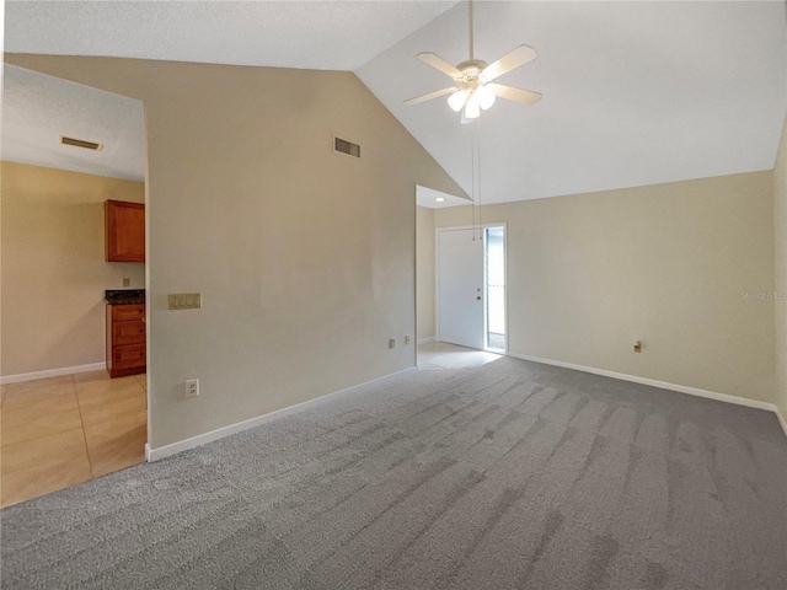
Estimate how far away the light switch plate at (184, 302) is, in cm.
254.8
